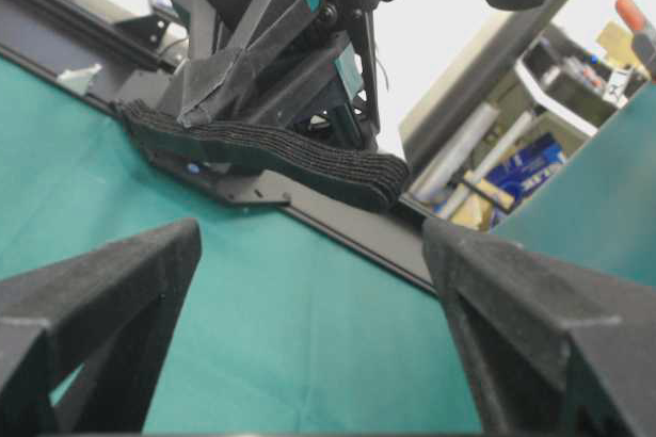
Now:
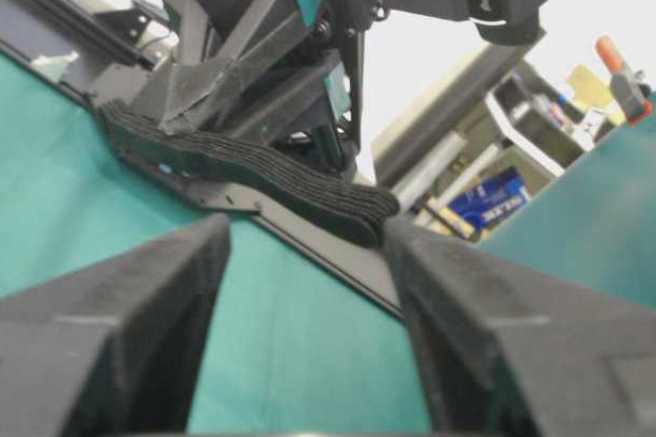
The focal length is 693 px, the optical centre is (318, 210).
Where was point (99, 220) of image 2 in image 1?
[134, 224]
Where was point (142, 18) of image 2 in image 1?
[160, 23]
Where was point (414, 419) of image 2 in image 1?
[456, 393]
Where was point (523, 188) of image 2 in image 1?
[560, 153]
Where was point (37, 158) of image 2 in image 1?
[71, 170]
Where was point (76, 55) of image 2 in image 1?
[99, 67]
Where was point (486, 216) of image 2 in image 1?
[526, 185]
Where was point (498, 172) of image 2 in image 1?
[534, 139]
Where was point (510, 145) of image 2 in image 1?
[543, 111]
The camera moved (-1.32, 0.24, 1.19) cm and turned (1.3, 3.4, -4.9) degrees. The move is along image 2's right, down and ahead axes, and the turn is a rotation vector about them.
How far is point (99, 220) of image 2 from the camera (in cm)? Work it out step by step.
In image 1: (134, 224)
Lens distortion: small
Without the rotation = (134, 224) rotated by (-1.3, -3.4, 4.9) degrees = (88, 222)
Parallax in x = 88 - 99 = -11 px
Pixels from centre = 88 - 318 = -230 px
Depth = (focal length · move right - pixels from centre · move ahead) / parallax = (693 · (-1.32) - (-230) · 1.19) / (-11) = (-914.76 - (-273.7)) / (-11) = -641.06 / (-11) = 58.3 cm
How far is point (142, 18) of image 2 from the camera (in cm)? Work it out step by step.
In image 1: (160, 23)
Lens distortion: small
Without the rotation = (160, 23) rotated by (-1.3, -3.4, 4.9) degrees = (133, 22)
Parallax in x = 133 - 142 = -9 px, too small to triangulate
Depth by eye ≈ 92.3 cm
